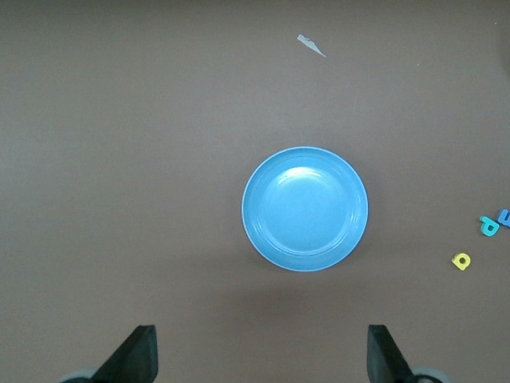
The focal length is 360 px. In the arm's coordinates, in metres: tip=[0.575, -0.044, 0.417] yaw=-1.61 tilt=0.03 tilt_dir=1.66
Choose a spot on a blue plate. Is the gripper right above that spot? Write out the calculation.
Blue plate: pixel (304, 198)
Spot straight below the gripper: (287, 212)
Gap right in the picture ≈ 0.028 m
Gap up in the picture ≈ 0.022 m
Picture right, in the arm's axes = (cos(yaw), sin(yaw)) = (cos(-1.61), sin(-1.61)) = (-0.039, -0.999)
Picture up, in the arm's axes = (-sin(yaw), cos(yaw)) = (0.999, -0.039)
Move = gap right × picture right + gap up × picture up = 0.028 × (-0.039, -0.999) + 0.022 × (0.999, -0.039) = (0.021, -0.029) m
Goal = tip + move = (0.575, -0.044) + (0.021, -0.029) = (0.596, -0.073) m
Distance to move = √(0.021² + (-0.029)²) = 0.036 m
Lined up (within 0.02 m)? 0.036 ≥ 0.02, so no
